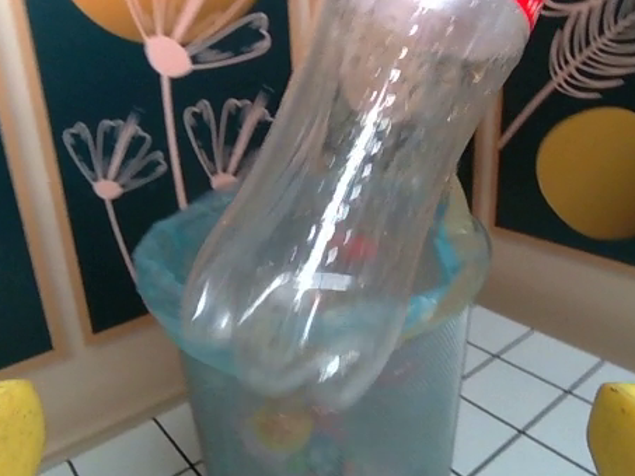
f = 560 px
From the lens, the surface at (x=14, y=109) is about 20.3 inches away.
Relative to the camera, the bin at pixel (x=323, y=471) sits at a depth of 15.3 inches.
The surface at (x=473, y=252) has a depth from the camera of 15.2 inches.
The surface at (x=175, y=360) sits 28.2 inches from the camera.
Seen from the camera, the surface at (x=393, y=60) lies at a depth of 5.8 inches.
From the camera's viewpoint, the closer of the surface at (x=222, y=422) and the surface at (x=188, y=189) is the surface at (x=222, y=422).
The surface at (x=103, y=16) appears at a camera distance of 21.3 inches.
